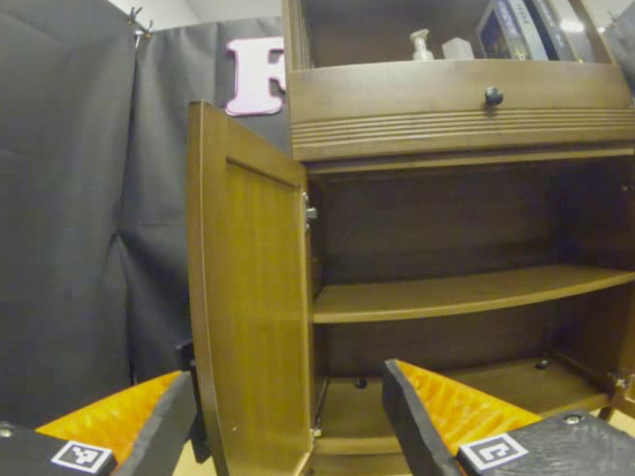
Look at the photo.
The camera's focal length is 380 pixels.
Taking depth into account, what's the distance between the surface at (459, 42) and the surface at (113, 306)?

119.4 centimeters

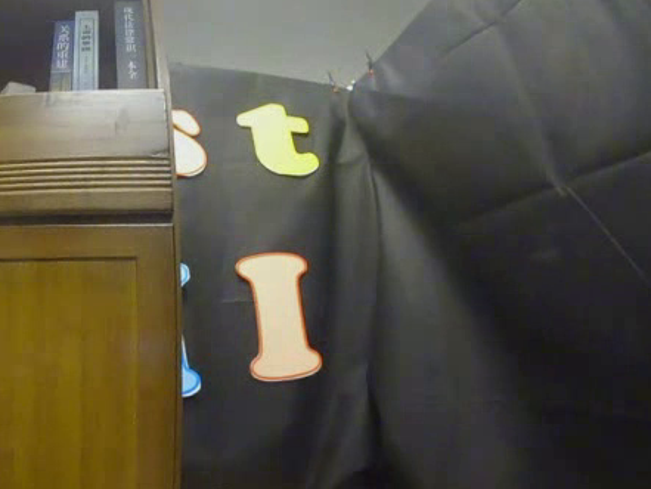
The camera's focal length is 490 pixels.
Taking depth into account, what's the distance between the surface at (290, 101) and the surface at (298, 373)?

86.0 centimeters

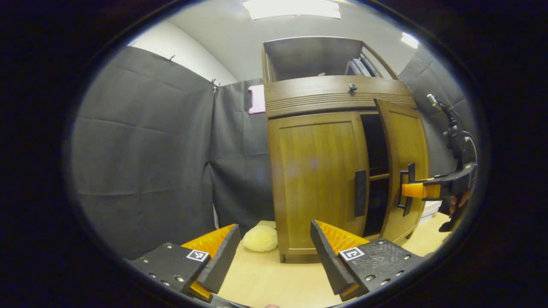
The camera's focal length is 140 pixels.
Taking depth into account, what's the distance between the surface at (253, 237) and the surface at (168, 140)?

81.1 centimeters

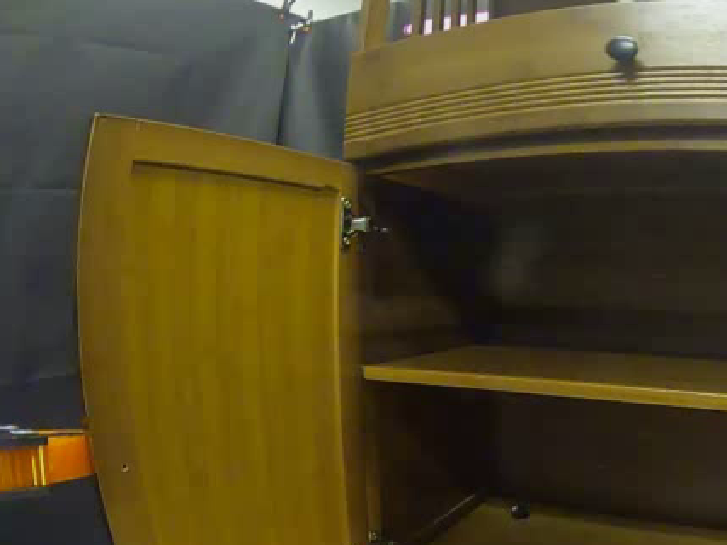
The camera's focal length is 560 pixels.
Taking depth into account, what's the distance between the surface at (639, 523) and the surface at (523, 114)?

67.6 centimeters

